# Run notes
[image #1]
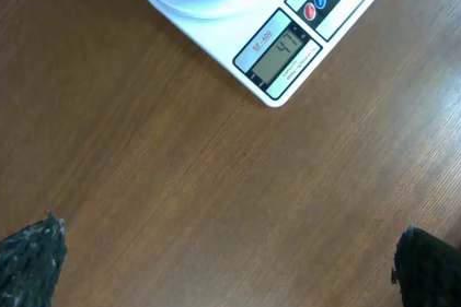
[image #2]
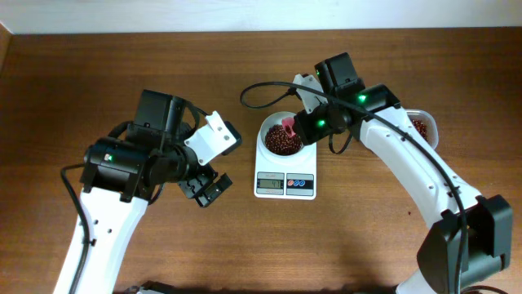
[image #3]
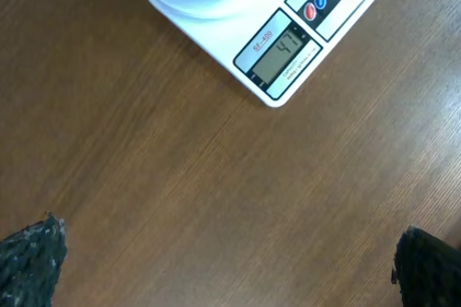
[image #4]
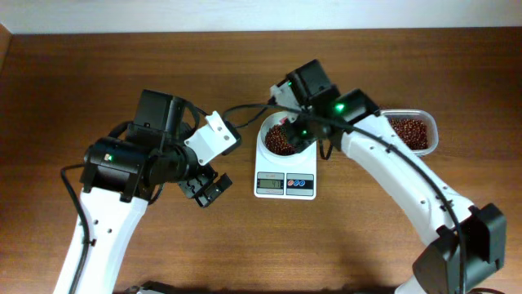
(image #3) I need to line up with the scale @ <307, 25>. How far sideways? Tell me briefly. For the scale @ <307, 25>: 6.6 cm to the right.
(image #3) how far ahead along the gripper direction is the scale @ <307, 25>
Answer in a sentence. I'd say 26.3 cm.
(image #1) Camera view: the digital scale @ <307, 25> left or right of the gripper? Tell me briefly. The digital scale @ <307, 25>? right.
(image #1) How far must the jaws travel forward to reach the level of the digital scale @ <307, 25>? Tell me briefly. Approx. 26.3 cm.
